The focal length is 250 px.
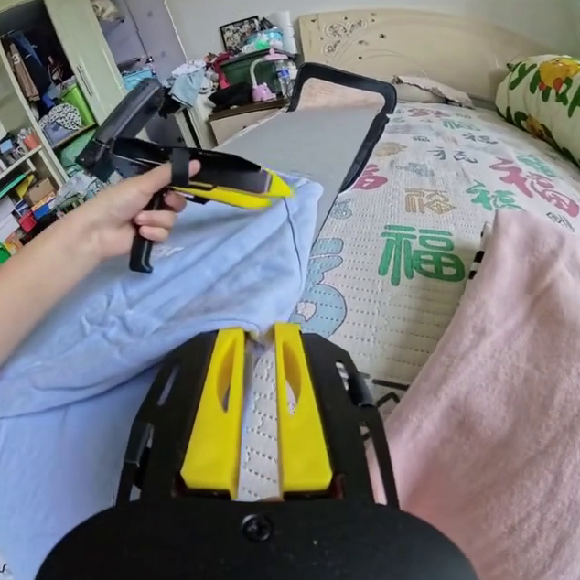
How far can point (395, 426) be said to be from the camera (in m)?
0.13

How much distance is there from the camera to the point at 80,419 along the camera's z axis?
0.540 ft

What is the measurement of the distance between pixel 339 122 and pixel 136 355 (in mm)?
904

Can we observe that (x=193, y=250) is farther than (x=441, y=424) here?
Yes

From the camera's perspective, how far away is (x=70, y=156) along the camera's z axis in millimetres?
1408

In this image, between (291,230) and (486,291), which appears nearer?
(486,291)

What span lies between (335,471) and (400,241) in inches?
11.08

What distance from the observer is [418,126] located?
0.70m

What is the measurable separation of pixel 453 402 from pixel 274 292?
153 millimetres

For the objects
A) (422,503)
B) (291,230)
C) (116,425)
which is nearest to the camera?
(422,503)

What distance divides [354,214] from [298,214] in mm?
91

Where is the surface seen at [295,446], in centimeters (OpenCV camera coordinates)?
(0.2, 4.2, 6.1)

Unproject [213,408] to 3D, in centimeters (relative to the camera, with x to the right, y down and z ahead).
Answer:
(-2.3, 3.6, 7.0)

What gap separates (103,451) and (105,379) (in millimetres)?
63

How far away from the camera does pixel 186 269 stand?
0.902ft

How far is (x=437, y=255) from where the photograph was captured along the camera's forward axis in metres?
0.26

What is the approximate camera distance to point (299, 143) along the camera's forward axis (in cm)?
61.7

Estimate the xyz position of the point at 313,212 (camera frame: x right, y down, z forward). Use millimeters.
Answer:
(29, -95, 311)

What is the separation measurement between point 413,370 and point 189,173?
25.8cm

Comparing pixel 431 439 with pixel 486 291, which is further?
pixel 486 291

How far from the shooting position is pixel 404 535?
3.6 centimetres

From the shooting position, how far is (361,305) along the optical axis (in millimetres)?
235

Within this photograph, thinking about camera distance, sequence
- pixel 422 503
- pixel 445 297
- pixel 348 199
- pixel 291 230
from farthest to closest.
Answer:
pixel 348 199 → pixel 291 230 → pixel 445 297 → pixel 422 503
